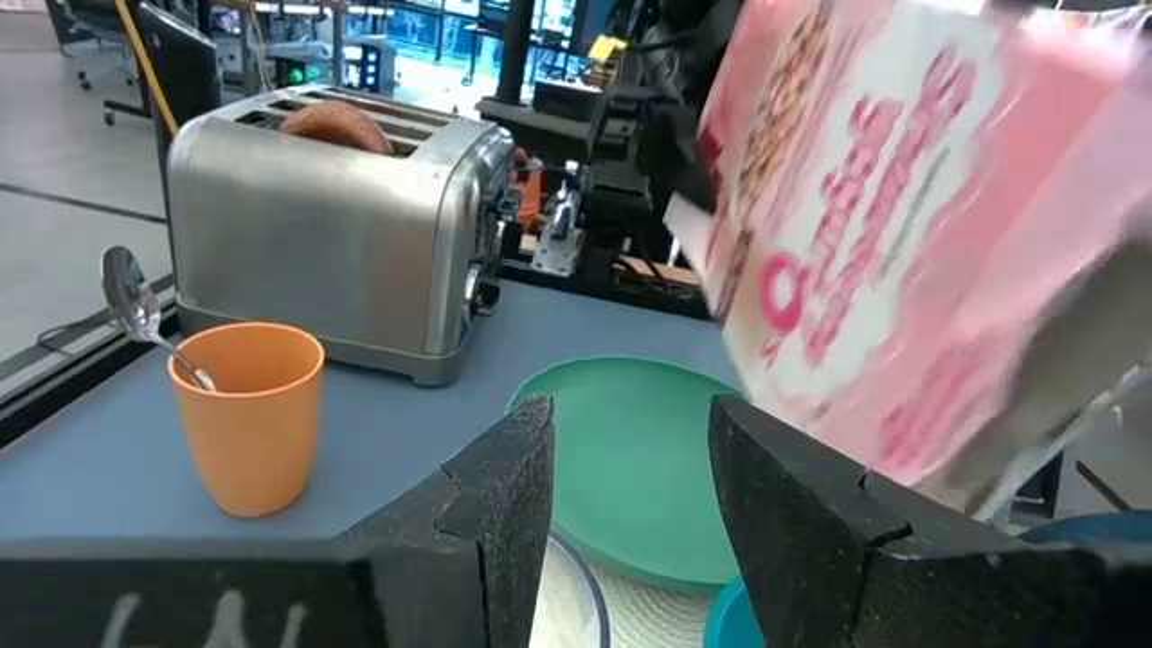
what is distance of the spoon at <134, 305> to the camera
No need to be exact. 0.30 m
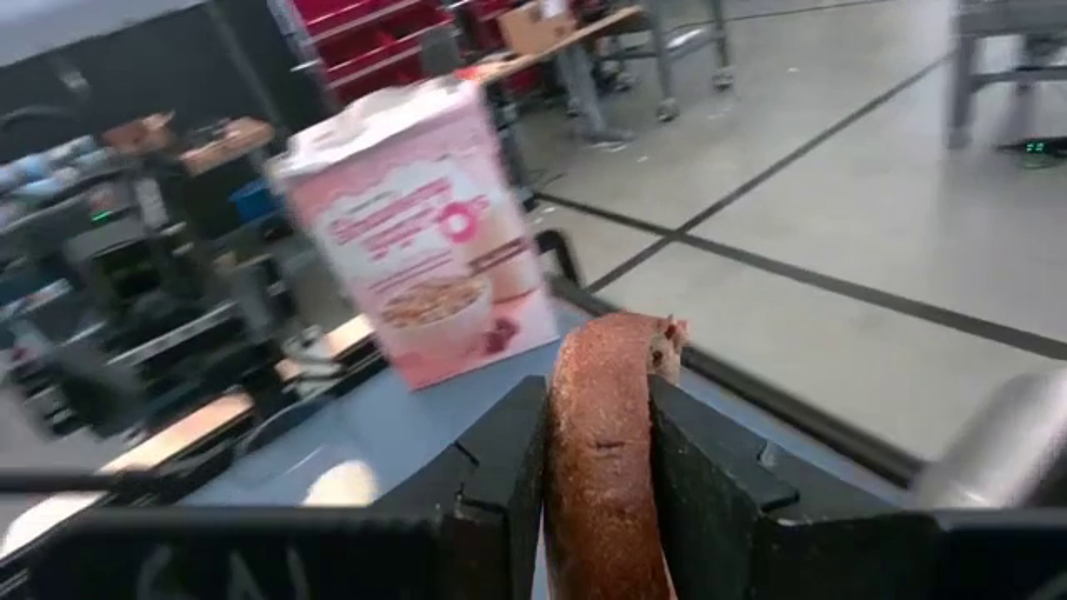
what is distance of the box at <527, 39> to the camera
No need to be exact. 3.01 m
